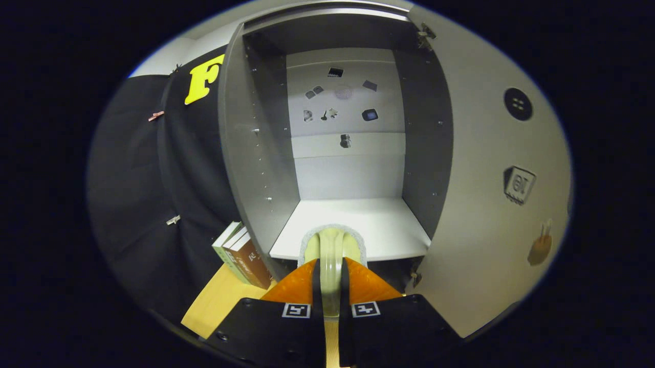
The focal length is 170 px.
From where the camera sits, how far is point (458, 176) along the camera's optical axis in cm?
19.9

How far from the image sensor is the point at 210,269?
81.5 cm

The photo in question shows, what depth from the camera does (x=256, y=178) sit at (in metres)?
0.29

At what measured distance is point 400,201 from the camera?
0.50 m

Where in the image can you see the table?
(215, 301)

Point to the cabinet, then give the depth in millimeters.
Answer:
(255, 153), 289 millimeters

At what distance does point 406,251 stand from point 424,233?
83 mm

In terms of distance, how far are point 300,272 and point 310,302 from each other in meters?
0.04

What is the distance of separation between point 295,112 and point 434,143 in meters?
0.40

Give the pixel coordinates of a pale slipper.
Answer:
[331,244]

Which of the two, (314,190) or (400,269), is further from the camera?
(314,190)

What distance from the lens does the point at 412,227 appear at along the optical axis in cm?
35.6

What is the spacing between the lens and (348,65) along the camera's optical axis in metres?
0.37

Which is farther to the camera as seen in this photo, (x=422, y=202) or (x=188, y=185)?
(x=188, y=185)

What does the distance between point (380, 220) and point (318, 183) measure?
0.24 metres

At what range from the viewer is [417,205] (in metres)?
0.39

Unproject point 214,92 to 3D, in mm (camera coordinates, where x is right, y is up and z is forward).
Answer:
(-553, 534, 505)

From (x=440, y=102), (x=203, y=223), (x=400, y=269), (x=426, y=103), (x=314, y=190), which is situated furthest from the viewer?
(x=203, y=223)

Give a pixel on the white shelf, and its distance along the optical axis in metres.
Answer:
(389, 225), 0.378 metres

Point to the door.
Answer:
(486,168)

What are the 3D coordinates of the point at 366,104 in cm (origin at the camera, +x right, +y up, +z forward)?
(10.2, 29.3, 43.0)

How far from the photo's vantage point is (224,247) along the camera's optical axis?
0.39 m
